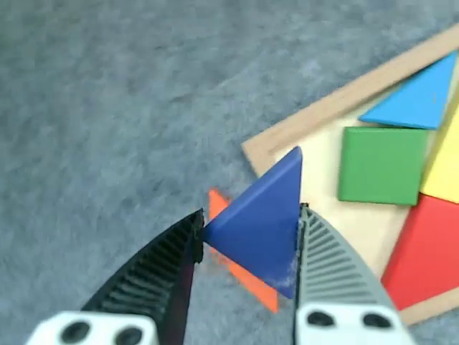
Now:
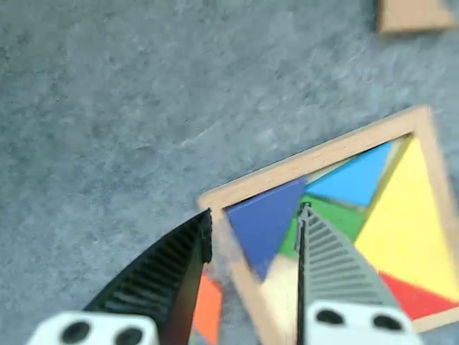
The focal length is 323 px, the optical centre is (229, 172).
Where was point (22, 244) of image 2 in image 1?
[63, 216]
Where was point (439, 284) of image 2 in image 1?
out of view
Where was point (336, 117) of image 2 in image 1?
[386, 37]
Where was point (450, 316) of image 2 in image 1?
out of view
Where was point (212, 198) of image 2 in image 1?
[256, 143]
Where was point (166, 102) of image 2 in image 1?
[200, 46]
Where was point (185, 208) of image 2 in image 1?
[227, 160]
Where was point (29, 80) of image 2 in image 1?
[64, 41]
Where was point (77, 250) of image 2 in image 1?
[118, 218]
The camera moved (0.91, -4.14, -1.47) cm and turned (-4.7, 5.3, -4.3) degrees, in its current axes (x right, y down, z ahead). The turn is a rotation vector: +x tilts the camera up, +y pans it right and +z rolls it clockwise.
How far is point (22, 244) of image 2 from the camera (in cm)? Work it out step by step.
Match in image 1: (63, 216)
Lens distortion: small
With the camera's turn undone = (63, 216) rotated by (4.7, -5.3, 4.3) degrees = (22, 177)
Shift in y = 177 - 244 = -67 px
Pixels from centre = 177 - 172 = 5 px
Depth = (focal length · move down - pixels from centre · move ahead) / shift = (323 · (-4.14) - 5 · (-1.47)) / (-67) = (-1337.22 - (-7.35)) / (-67) = -1329.87 / (-67) = 19.8 cm
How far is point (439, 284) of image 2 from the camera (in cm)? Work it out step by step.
Match in image 1: out of view, so can't triangulate
Estimated depth ≈ 17.6 cm
